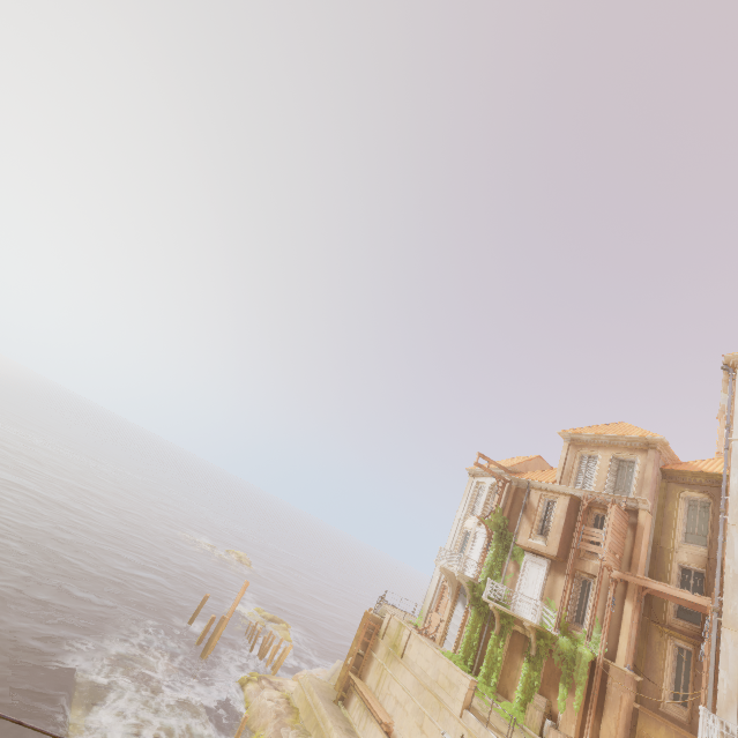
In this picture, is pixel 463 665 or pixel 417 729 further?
pixel 463 665

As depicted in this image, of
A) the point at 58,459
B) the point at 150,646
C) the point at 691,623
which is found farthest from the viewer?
the point at 58,459

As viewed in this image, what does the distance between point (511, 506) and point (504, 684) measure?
10.2 meters

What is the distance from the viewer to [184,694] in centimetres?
2289

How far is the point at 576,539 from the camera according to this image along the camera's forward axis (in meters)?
22.2

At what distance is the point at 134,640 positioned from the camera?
2590 centimetres

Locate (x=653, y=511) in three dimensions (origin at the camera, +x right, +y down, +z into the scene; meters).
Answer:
(16.50, 8.31, 21.38)

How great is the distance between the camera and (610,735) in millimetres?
16555

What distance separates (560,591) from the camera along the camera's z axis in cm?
2151

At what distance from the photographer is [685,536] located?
20.5m

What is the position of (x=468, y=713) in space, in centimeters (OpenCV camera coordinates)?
(443, 1534, 1639)

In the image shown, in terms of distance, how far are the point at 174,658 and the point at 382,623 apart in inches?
603

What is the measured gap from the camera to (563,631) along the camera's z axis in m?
20.3

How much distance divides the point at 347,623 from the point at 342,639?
37.0 ft

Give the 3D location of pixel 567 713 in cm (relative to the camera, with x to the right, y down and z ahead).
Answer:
(973, 1688, 1801)

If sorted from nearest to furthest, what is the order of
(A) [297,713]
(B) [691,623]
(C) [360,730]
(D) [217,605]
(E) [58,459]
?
(B) [691,623], (C) [360,730], (A) [297,713], (D) [217,605], (E) [58,459]

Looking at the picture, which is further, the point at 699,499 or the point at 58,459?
the point at 58,459

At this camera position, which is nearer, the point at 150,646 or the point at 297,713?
the point at 297,713

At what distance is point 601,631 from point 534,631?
329 cm

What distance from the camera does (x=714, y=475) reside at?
20379 millimetres

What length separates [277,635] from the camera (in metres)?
37.4

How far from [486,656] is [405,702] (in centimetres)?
579

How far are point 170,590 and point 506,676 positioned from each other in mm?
32805
